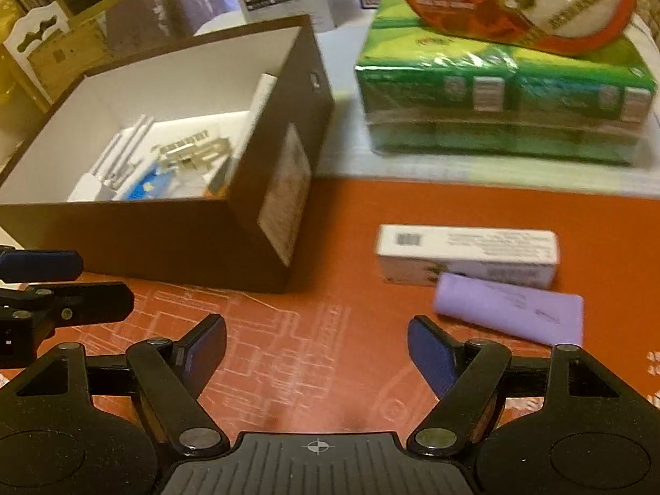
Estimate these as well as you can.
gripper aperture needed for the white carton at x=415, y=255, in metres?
That'd be about 0.033 m.
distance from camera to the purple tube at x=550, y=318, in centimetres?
23.4 cm or so.
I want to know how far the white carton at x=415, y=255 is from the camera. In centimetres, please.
26.7 cm, roughly.
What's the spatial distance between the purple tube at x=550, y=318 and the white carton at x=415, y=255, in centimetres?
The distance is about 10.5 cm.
